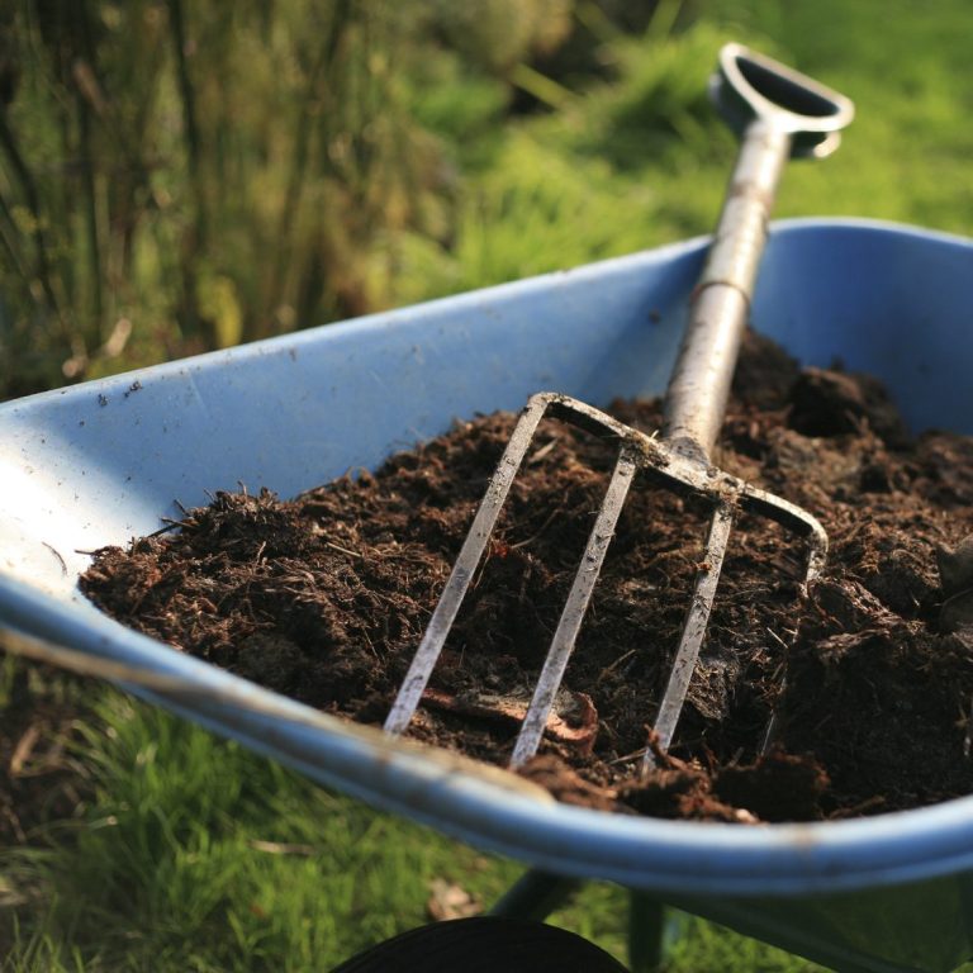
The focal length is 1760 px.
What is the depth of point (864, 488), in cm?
148.0
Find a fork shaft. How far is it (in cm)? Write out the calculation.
Pixel: (724, 297)
Opposite edges: (683, 451), (769, 124)
Apparent size = √((769 − 683)² + (451 − 124)²) = 338 px
Physical size ≈ 28.7 cm
Distance from the camera = focal length × physical size ÷ apparent size = 1760 × 28.7 ÷ 338 = 149.4 cm
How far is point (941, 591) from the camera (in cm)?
118.9
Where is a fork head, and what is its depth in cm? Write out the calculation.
Pixel: (594, 555)
Opposite edges: (385, 722), (731, 475)
Apparent size = √((731 − 385)² + (722 − 475)²) = 425 px
Physical size ≈ 29.2 cm
Distance from the camera = focal length × physical size ÷ apparent size = 1760 × 29.2 ÷ 425 = 120.9 cm
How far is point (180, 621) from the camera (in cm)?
115.0
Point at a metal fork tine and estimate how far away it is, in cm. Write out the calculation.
Pixel: (464, 568)
Opposite edges: (393, 732), (542, 393)
Apparent size = √((542 − 393)² + (732 − 393)²) = 370 px
Physical size ≈ 24.2 cm
Distance from the camera = focal length × physical size ÷ apparent size = 1760 × 24.2 ÷ 370 = 115.1 cm
